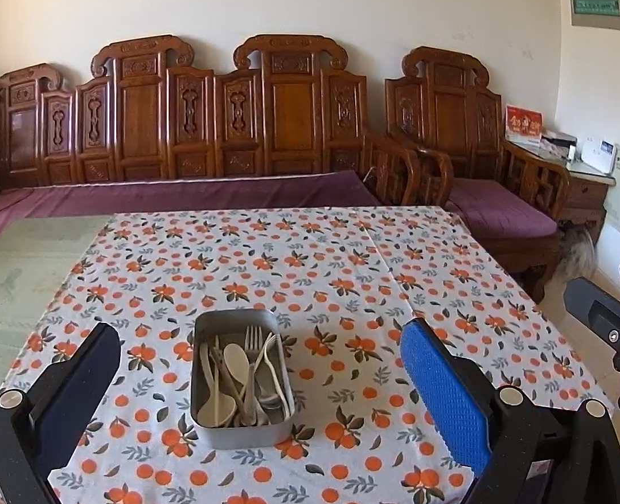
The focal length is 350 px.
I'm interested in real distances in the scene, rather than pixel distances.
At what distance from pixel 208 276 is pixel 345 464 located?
0.453 meters

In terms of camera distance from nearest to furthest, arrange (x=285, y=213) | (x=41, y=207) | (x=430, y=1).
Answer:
(x=285, y=213), (x=41, y=207), (x=430, y=1)

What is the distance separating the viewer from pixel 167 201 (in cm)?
125.3

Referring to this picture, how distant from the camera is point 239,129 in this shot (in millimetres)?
1478

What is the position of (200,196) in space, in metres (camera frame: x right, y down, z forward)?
(-0.426, -0.214, 1.304)

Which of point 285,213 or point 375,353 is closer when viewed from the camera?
point 375,353

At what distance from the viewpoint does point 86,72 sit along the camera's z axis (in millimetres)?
1289

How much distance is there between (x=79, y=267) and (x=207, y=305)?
0.333 meters

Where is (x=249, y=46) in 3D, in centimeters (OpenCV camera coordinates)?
(-24.6, -91.0, 135.1)

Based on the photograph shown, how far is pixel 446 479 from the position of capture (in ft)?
1.125

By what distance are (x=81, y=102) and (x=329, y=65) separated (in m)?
1.210

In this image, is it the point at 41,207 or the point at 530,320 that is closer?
the point at 530,320

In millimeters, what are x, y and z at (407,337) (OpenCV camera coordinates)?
(34, 30, 116)

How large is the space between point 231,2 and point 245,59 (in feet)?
0.978

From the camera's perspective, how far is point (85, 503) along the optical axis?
26.3 cm

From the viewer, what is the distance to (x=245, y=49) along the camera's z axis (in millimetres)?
1354

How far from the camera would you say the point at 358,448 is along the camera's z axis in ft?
1.276

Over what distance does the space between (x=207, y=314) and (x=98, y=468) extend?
0.283 meters

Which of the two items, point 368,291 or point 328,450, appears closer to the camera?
point 328,450

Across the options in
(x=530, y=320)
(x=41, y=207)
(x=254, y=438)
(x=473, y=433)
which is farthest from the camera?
(x=41, y=207)

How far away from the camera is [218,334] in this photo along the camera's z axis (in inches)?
21.03

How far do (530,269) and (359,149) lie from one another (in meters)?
0.975

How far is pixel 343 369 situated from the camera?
1.653 ft
